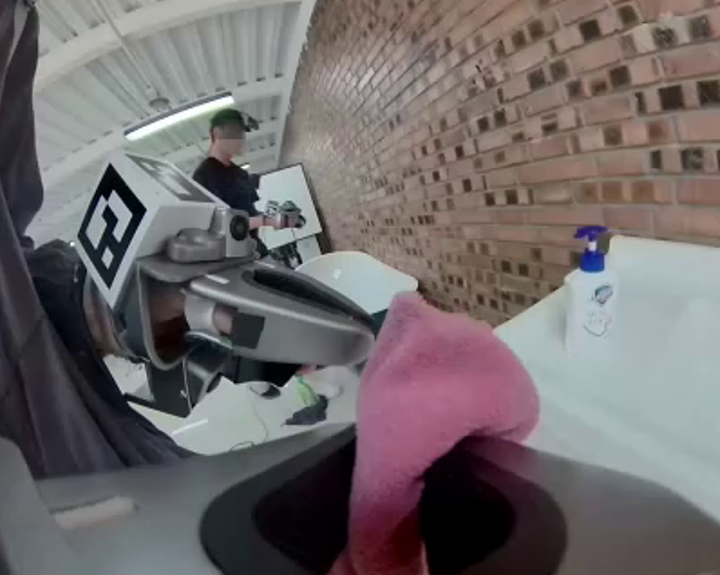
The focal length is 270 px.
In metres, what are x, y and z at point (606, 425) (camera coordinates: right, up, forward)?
(0.254, -0.145, 0.200)

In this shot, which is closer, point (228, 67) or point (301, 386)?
point (301, 386)

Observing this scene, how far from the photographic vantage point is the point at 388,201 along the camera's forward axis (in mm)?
1641

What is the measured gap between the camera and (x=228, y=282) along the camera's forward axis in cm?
13.6

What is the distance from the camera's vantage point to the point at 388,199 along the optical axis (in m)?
1.635

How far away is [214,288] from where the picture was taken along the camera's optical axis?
4.89 inches

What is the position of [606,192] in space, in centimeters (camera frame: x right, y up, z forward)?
(56.7, 22.7, 47.4)

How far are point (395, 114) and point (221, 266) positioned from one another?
4.419 ft

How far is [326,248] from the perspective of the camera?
4128mm

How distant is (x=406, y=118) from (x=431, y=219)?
0.490 m

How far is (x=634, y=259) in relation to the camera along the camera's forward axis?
1.376 ft

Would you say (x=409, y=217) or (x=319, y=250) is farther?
(x=319, y=250)

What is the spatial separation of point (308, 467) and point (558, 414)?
310mm

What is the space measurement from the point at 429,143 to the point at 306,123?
2.371 m

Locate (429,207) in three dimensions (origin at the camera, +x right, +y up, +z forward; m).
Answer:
(0.325, 0.383, 1.237)

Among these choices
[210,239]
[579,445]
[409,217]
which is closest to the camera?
[210,239]

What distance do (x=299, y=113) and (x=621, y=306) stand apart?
3.564 m

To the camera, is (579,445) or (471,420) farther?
(579,445)

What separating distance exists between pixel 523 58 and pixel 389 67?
2.451 ft

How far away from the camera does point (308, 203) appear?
3.772 meters

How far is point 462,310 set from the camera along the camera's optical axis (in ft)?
4.259

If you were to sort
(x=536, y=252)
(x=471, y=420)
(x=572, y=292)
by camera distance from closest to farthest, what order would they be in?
(x=471, y=420) < (x=572, y=292) < (x=536, y=252)

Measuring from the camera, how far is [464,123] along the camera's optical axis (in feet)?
2.701
